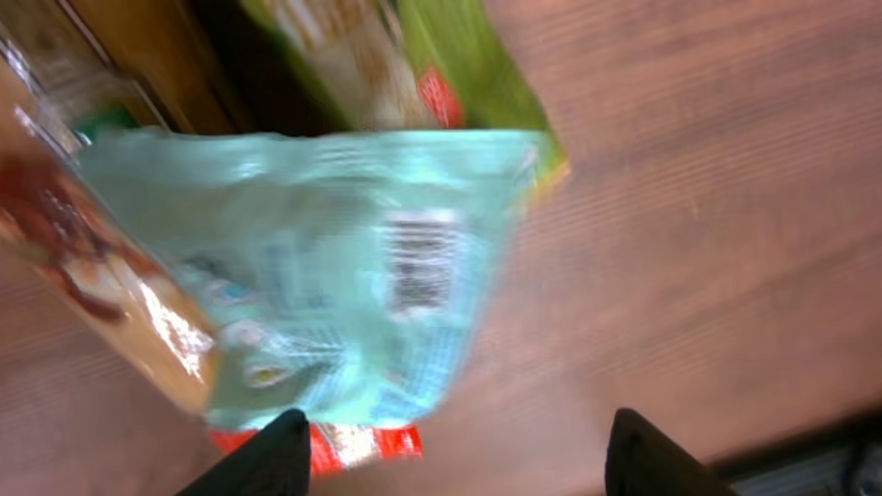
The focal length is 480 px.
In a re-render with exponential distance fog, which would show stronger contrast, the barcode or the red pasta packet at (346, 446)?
the barcode
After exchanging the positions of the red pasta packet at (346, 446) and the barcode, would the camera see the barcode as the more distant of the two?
yes
